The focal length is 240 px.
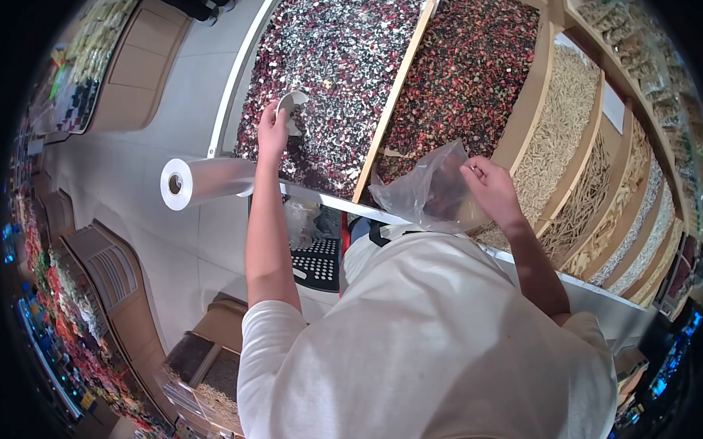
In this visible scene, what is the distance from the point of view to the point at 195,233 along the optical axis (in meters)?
1.52

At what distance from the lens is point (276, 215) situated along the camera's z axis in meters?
0.42

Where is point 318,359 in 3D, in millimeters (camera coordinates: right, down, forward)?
(-36, 143, 210)

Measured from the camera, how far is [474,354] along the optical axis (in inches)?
7.29

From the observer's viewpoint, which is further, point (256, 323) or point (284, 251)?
point (284, 251)

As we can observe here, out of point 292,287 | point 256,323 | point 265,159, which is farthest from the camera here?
point 265,159

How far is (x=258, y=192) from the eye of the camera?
42.6cm

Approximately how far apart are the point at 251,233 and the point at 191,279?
179.8 cm

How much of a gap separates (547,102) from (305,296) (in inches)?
65.95

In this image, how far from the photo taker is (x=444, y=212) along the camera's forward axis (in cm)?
50.7

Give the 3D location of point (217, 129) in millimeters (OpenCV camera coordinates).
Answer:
(-369, -249, 540)

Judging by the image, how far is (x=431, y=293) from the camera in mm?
272

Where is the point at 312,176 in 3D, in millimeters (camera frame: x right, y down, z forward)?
(-104, -113, 611)

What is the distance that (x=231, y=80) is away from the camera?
50.1 centimetres

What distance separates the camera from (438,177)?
58.6 centimetres

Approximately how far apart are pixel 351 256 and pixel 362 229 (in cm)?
9.4

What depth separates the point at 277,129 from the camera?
1.483ft

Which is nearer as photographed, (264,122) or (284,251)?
(284,251)

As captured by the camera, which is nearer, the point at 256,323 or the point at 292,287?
the point at 256,323

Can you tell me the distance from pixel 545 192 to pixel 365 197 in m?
0.50

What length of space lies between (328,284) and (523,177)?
79.6cm

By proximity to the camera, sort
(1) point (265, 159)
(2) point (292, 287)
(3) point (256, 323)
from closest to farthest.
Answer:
(3) point (256, 323)
(2) point (292, 287)
(1) point (265, 159)

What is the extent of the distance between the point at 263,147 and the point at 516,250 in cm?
52.0
